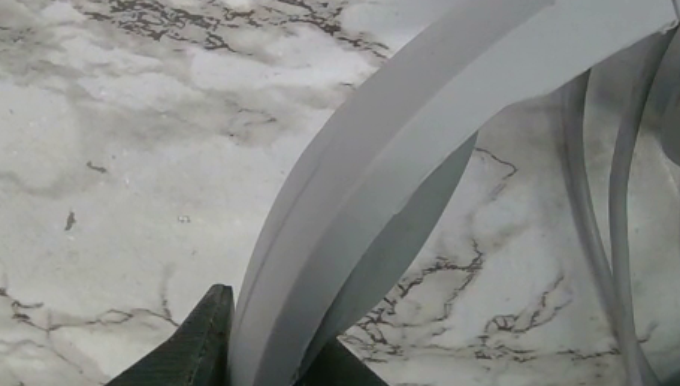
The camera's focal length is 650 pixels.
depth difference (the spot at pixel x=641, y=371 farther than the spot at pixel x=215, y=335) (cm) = 8.9
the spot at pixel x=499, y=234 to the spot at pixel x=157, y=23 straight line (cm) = 11.0
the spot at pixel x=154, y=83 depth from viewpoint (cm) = 17.4
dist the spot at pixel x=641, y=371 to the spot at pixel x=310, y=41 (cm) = 13.9
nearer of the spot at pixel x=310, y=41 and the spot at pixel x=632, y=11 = spot at pixel x=632, y=11
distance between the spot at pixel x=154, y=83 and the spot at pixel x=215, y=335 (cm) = 8.9
